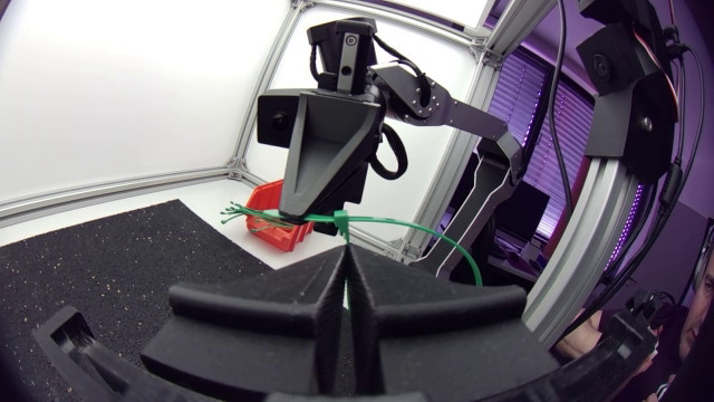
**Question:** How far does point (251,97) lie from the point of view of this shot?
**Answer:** Relative to the camera, point (251,97) sits at a depth of 0.882 metres.

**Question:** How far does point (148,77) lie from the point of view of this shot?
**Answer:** Relative to the camera, point (148,77) sits at a depth of 0.450 metres.

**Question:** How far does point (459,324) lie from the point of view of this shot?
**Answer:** Relative to the camera, point (459,324) sits at a depth of 0.037 metres.

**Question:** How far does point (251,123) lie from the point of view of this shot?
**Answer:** Relative to the camera, point (251,123) sits at a depth of 0.904 metres.

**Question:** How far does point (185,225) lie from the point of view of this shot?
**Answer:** Relative to the camera, point (185,225) sits at a depth of 0.502 metres.

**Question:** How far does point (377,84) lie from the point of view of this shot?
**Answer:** Relative to the camera, point (377,84) sits at a depth of 0.237 metres.

